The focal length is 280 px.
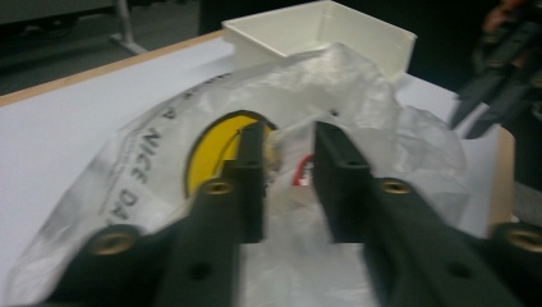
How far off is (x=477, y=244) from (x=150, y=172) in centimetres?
23.5

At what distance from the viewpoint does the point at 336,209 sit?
84 mm

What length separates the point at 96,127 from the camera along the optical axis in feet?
1.03

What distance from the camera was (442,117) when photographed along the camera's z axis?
0.46 meters

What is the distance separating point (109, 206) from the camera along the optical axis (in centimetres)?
21.0

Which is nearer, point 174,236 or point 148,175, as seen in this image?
point 174,236

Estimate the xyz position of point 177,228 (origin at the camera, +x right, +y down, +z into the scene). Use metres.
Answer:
(-0.024, 0.019, 0.070)

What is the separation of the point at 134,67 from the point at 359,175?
0.43 meters

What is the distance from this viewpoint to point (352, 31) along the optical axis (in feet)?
1.77

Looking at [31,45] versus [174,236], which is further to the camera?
[31,45]

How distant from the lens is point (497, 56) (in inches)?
7.83

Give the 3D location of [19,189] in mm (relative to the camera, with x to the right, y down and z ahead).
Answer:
(-224, 32, 245)

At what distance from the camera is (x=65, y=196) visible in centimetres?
19.2

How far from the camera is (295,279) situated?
174 millimetres

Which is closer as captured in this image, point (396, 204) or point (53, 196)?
point (396, 204)

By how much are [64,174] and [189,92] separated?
14.4 cm

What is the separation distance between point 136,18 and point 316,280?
2.37 metres

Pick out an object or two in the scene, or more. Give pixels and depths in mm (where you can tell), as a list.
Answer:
- white bin (345,32): 547 mm
- clear plastic bag (357,96)
